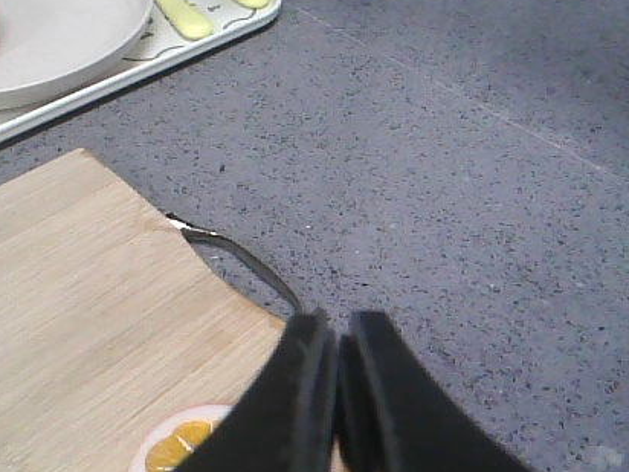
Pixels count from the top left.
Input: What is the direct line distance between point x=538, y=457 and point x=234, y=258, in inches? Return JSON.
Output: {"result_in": 6.4}
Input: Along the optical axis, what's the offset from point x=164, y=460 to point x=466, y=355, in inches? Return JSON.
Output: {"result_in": 2.3}
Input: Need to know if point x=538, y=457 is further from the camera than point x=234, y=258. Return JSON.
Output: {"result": false}
